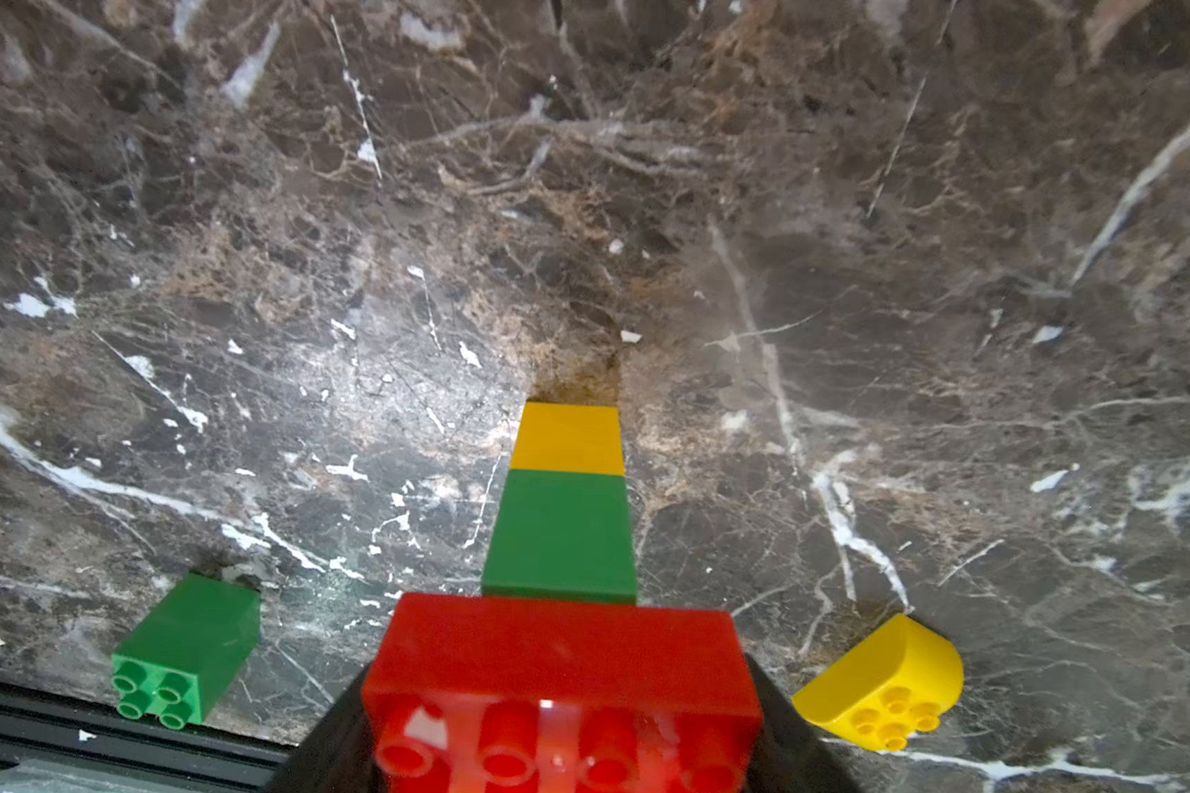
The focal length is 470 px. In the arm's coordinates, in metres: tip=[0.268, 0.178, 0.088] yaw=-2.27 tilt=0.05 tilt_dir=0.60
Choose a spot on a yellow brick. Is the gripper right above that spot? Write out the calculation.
Yellow brick: pixel (569, 437)
Spot straight below the gripper: (562, 682)
Offset right in the picture ≈ -0.001 m
Offset up in the picture ≈ 0.021 m
Picture right, in the arm's axes = (cos(yaw), sin(yaw)) = (cos(-2.27), sin(-2.27)) = (-0.644, -0.765)
Picture up, in the arm's axes = (-sin(yaw), cos(yaw)) = (0.765, -0.644)
Move = offset right × picture right + offset up × picture up = -0.001 × (-0.644, -0.765) + 0.021 × (0.765, -0.644) = (0.017, -0.013) m
Target = tip + move = (0.268, 0.178) + (0.017, -0.013) = (0.285, 0.165) m
Distance to move = √(0.017² + (-0.013)²) = 0.021 m
Lined up (within 0.02 m)? 0.021 ≥ 0.02, so no
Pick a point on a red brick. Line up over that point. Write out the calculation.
Red brick: pixel (562, 674)
Spot straight below the gripper: (562, 682)
Offset right in the picture ≈ 0.000 m
Offset up in the picture ≈ 0.020 m
Picture right, in the arm's axes = (cos(yaw), sin(yaw)) = (cos(-2.27), sin(-2.27)) = (-0.644, -0.765)
Picture up, in the arm's axes = (-sin(yaw), cos(yaw)) = (0.765, -0.644)
Move = offset right × picture right + offset up × picture up = 0.000 × (-0.644, -0.765) + 0.020 × (0.765, -0.644) = (0.015, -0.013) m
Target = tip + move = (0.268, 0.178) + (0.015, -0.013) = (0.283, 0.165) m
Distance to move = √(0.015² + (-0.013)²) = 0.01985 m
Lined up before moving (within 0.02 m)? 0.01985 < 0.02, so yes
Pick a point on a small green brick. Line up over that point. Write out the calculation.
Small green brick: pixel (185, 648)
Spot straight below the gripper: (562, 682)
Offset right in the picture ≈ -0.149 m
Offset up in the picture ≈ -0.067 m (measured parallel to the ground, though from here the point appears above the landing spot)
Picture right, in the arm's axes = (cos(yaw), sin(yaw)) = (cos(-2.27), sin(-2.27)) = (-0.644, -0.765)
Picture up, in the arm's axes = (-sin(yaw), cos(yaw)) = (0.765, -0.644)
Move = offset right × picture right + offset up × picture up = -0.149 × (-0.644, -0.765) + (-0.067) × (0.765, -0.644) = (0.045, 0.157) m
Target = tip + move = (0.268, 0.178) + (0.045, 0.157) = (0.313, 0.335) m
Distance to move = √(0.045² + 0.157²) = 0.163 m
Lined up before moving (within 0.02 m)? 0.163 ≥ 0.02, so no
